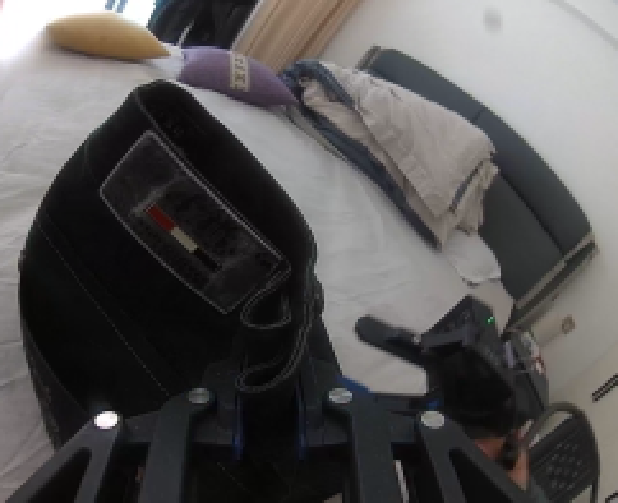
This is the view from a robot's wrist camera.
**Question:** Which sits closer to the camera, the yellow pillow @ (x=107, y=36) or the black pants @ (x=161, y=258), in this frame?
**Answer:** Comparing the yellow pillow @ (x=107, y=36) and the black pants @ (x=161, y=258), the smaller distance from the camera belongs to the black pants.

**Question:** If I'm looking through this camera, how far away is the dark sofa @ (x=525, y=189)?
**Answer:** Relative to the camera, the dark sofa @ (x=525, y=189) sits at a depth of 145.5 cm.

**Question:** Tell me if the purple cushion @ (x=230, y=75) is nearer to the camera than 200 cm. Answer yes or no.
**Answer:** Yes

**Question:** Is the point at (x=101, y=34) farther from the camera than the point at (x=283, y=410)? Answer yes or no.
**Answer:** Yes

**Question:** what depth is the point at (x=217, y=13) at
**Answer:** Along the camera's viewing axis, the point at (x=217, y=13) is 187.3 cm out.

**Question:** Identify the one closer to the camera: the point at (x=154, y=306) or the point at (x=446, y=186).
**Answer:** When the point at (x=154, y=306) and the point at (x=446, y=186) are compared by distance to the camera, the closer is the point at (x=154, y=306).

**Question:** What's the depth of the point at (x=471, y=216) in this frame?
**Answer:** From the viewpoint of this photo, the point at (x=471, y=216) is 134.7 cm away.

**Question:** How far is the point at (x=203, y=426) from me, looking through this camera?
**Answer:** The distance from the camera to the point at (x=203, y=426) is 6.6 cm.

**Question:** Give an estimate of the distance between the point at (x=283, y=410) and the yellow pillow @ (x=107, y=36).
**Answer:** Measured point to point, the point at (x=283, y=410) and the yellow pillow @ (x=107, y=36) are 101.4 cm apart.

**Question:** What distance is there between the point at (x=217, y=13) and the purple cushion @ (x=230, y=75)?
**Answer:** Going straight from the point at (x=217, y=13) to the purple cushion @ (x=230, y=75) covers 169.4 cm.

